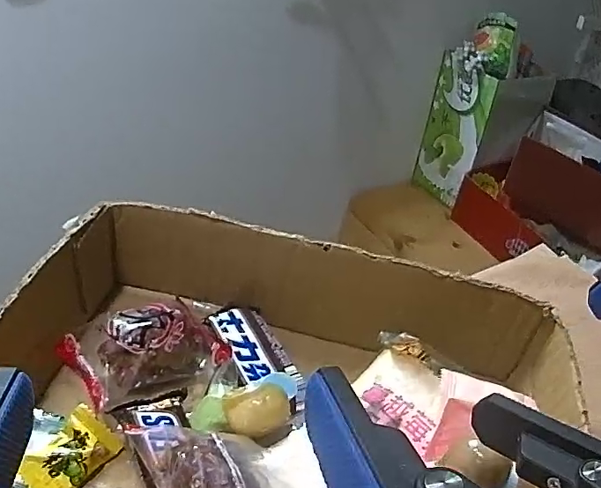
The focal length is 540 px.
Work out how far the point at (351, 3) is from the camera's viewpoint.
Approximately 663mm.
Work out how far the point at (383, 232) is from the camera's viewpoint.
Approximately 845mm.
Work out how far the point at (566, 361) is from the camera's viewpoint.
Approximately 244mm.
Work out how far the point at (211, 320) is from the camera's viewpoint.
Approximately 274mm.
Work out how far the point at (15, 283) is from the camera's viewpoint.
Approximately 613mm.
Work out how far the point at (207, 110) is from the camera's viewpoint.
Approximately 633mm.
